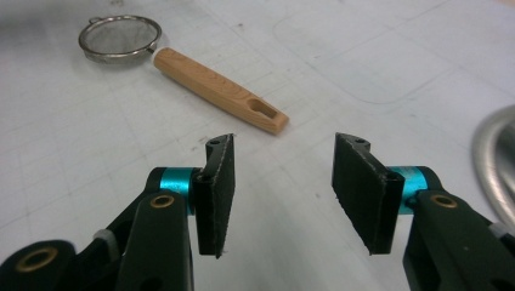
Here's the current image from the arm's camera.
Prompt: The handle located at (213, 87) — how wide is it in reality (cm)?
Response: Approx. 2.0cm.

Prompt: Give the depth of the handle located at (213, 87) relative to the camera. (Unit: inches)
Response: Approx. 7.5in.

